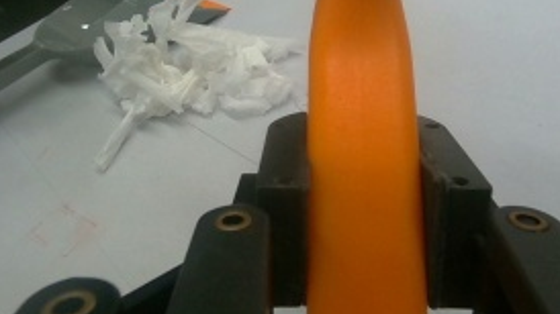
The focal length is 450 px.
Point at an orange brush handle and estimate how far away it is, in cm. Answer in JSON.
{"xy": [366, 272], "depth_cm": 7.8}
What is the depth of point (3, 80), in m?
0.390
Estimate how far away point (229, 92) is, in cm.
31.0
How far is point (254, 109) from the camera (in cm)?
30.0
